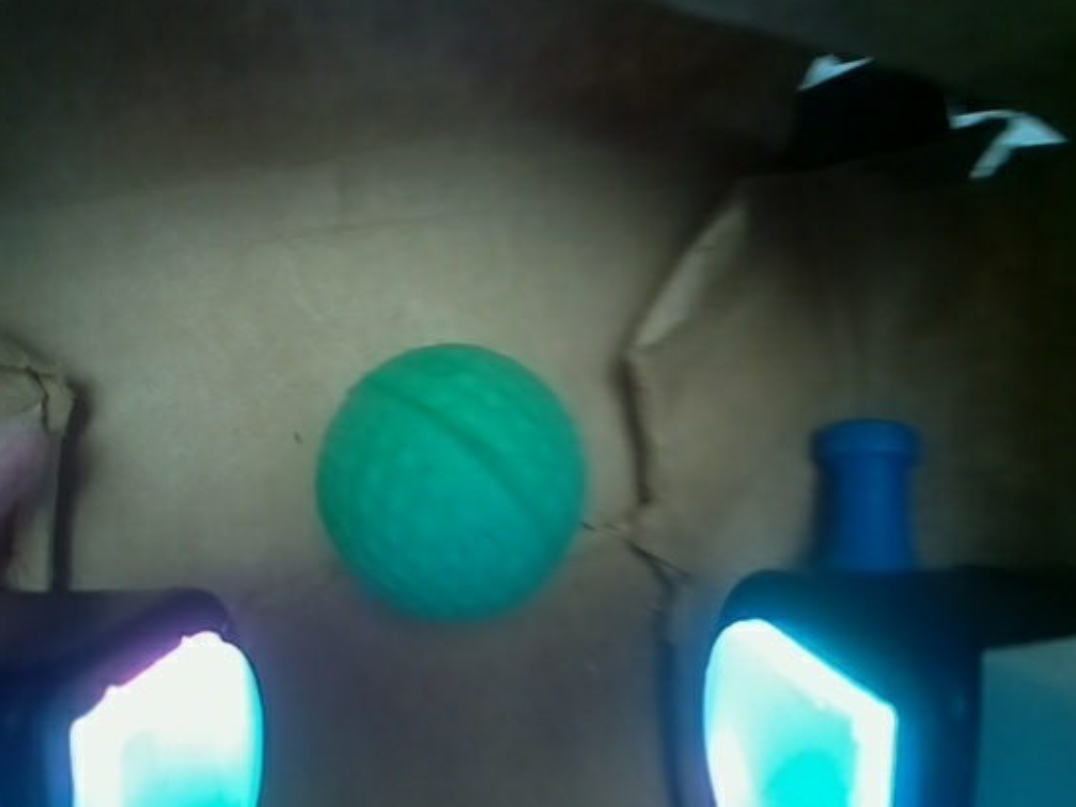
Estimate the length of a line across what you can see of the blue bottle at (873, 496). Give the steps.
Real size ≈ 1.7 cm
Endpoints: (817, 496), (910, 496)
Size in pixels = 910 - 817 = 93 px
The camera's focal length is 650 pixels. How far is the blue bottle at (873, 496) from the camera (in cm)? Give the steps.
Distance = focal length · real size / size in pixels = 650 · 1.7 / 93 = 11.9 cm
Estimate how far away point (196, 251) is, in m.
0.12
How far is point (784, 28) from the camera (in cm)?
7.9
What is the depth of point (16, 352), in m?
0.10
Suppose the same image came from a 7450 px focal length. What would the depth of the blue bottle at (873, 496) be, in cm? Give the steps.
Distance = focal length · real size / size in pixels = 7450 · 1.7 / 93 = 136.2 cm
